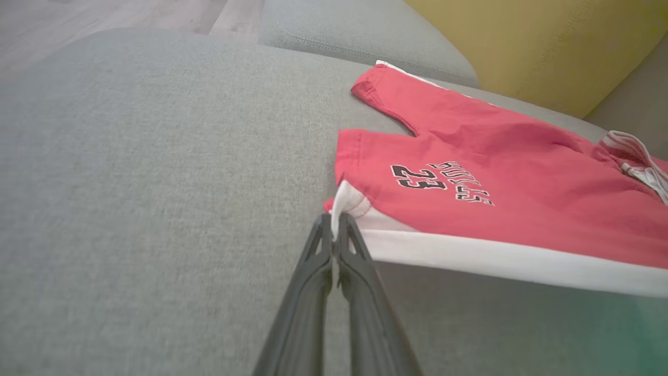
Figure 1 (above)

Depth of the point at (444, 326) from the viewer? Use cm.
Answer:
16.0 centimeters
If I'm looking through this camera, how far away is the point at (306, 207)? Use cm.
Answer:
18.2 centimeters
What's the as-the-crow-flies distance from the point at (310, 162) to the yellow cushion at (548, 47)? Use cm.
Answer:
68.5 centimeters
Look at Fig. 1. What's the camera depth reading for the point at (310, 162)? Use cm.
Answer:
20.9 centimeters
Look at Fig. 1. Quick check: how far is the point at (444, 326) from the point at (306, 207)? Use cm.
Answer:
11.9 centimeters
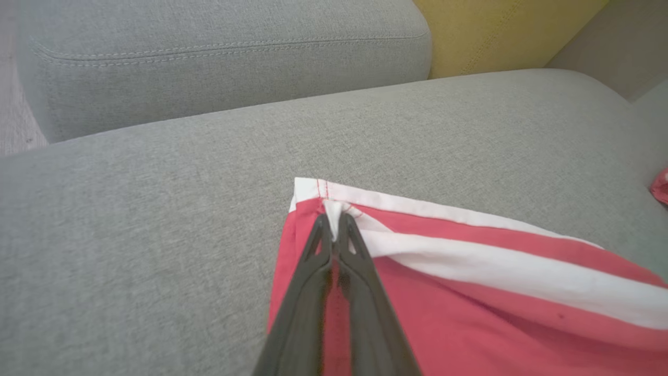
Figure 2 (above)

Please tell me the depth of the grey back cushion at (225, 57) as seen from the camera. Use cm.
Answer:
26.7 centimeters
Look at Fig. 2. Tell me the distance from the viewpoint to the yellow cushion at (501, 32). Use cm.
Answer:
40.5 centimeters
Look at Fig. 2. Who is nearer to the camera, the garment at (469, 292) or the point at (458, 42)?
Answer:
the garment at (469, 292)
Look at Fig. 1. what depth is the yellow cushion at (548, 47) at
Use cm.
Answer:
55.1 centimeters
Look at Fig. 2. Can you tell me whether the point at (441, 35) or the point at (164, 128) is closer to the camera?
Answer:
the point at (164, 128)
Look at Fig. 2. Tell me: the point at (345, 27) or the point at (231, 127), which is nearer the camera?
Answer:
the point at (231, 127)
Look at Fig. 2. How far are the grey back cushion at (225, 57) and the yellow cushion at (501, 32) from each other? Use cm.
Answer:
43.2 centimeters
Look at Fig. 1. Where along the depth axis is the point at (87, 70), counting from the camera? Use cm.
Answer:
23.3 centimeters
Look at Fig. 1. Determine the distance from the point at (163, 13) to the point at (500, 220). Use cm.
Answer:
170.2 centimeters
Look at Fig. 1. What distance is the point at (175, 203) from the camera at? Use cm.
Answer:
16.1 centimeters
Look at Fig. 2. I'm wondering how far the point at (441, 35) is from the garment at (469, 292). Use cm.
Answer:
49.3 centimeters
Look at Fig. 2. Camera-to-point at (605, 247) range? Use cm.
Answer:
17.9 centimeters
